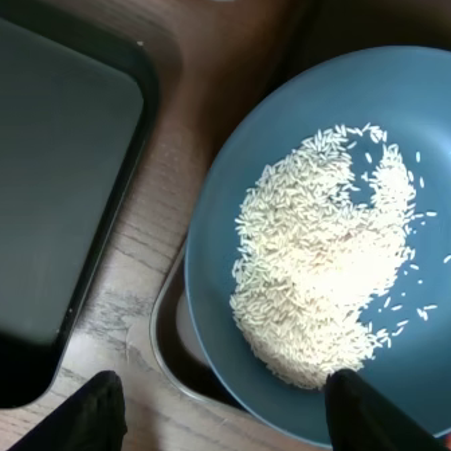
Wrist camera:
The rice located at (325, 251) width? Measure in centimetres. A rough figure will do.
10 centimetres
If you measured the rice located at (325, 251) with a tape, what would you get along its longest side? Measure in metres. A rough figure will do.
0.15 metres
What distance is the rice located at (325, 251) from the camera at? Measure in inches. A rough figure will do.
10 inches
